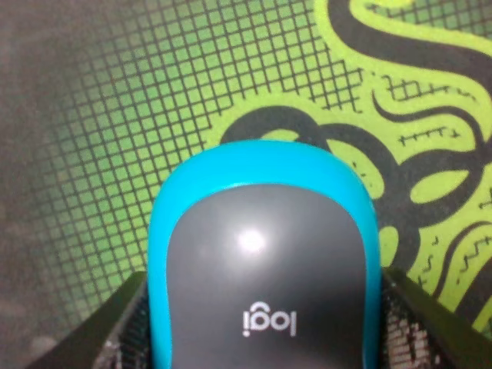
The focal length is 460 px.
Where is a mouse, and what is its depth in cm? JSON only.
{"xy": [264, 265], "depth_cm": 9.1}
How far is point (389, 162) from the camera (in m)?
0.133
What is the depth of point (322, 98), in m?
0.129
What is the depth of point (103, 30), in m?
0.123
